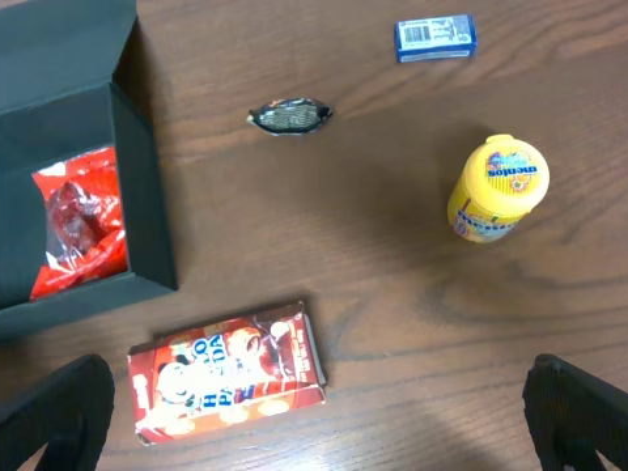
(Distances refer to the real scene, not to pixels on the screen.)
The distance from the spot at 551,340 to the spot at 510,312 is 4 centimeters.
Seen from the camera, the spot at 551,340 lies at a depth of 34 centimeters.
In this image, the depth of the spot at 522,318 is roughly 35 centimeters.
The straight-line distance between the spot at 544,250 and the spot at 410,181 is 13 centimeters.
In this image, the depth of the spot at 410,181 is roughly 40 centimeters.
Checking the spot at 510,312 against the spot at 185,198, the one with less depth is the spot at 510,312.
The camera is separated from the spot at 117,79 by 47 centimeters.
The real-world distance between the spot at 522,318 and the spot at 185,198 is approximately 32 centimeters.
